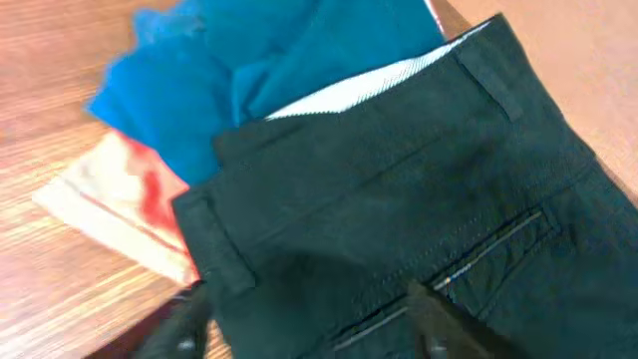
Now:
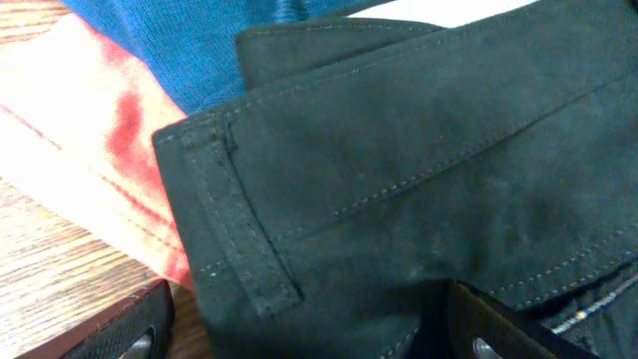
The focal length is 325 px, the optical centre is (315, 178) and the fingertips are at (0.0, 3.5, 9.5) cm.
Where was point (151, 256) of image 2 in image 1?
[173, 271]
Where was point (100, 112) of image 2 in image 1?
[133, 187]
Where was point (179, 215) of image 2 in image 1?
[189, 244]
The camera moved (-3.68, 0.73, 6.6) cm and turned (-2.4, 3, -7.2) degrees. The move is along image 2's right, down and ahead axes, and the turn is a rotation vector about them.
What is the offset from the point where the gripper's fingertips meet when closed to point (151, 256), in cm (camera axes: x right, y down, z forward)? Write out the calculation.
Same point in image 1: (173, 271)
Lens distortion: small
Corrected for the turn = (173, 271) rotated by (2.4, -3, 7.2) degrees = (144, 239)
Shift in y = 239 - 256 = -17 px
Pixels from centre = 239 - 178 = 61 px
Depth = (focal length * move down - pixels from centre * move ahead) / shift = (325 * 0.73 - 61 * 6.6) / (-17) = (237.25 - 402.6) / (-17) = -165.35 / (-17) = 9.7 cm
Right of the camera = (x - centre x) * depth / focal length = (151 - 315) * 9.7 / 325 = -4.9 cm
Down from the camera = (y - centre y) * depth / focal length = (256 - 178) * 9.7 / 325 = 2.3 cm
Offset = (right, down, depth) - fingertips = (-4.9, 2.3, 9.7) - (0.0, 3.5, 9.5) = (-4.9, -1.2, 0.2) cm
Is that point where the fingertips would close? maybe
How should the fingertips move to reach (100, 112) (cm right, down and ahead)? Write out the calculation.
Same point in image 1: (133, 187)
Lens distortion: small
Corrected for the turn = (133, 187) rotated by (2.4, -3, 7.2) degrees = (111, 149)
Shift in y = 149 - 112 = 37 px
Pixels from centre = 149 - 178 = -29 px
Depth = (focal length * move down - pixels from centre * move ahead) / shift = (325 * 0.73 - (-29) * 6.6) / 37 = (237.25 - (-191.4)) / 37 = 428.65 / 37 = 11.6 cm
Right of the camera = (x - centre x) * depth / focal length = (100 - 315) * 11.6 / 325 = -7.7 cm
Down from the camera = (y - centre y) * depth / focal length = (112 - 178) * 11.6 / 325 = -2.4 cm
Offset = (right, down, depth) - fingertips = (-7.7, -2.4, 11.6) - (0.0, 3.5, 9.5) = (-7.7, -5.9, 2.1) cm
Is that point where the fingertips would close? no
